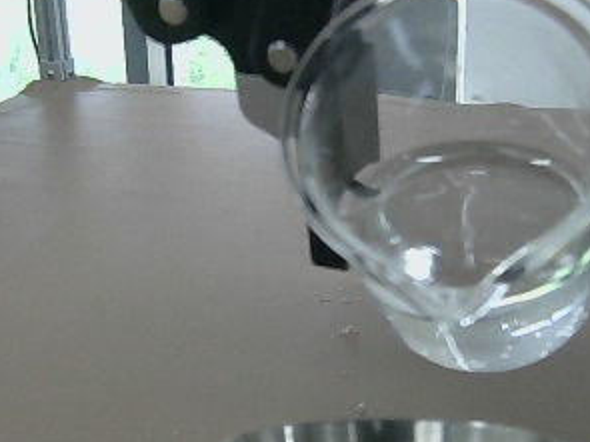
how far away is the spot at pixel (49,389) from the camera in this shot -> 48.8 cm
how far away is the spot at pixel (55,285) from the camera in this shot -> 61.2 cm
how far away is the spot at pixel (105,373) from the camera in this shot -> 50.3 cm
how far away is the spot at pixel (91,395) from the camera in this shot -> 48.1 cm
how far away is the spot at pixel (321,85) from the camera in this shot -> 14.8 cm
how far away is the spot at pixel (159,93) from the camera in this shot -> 114.6 cm
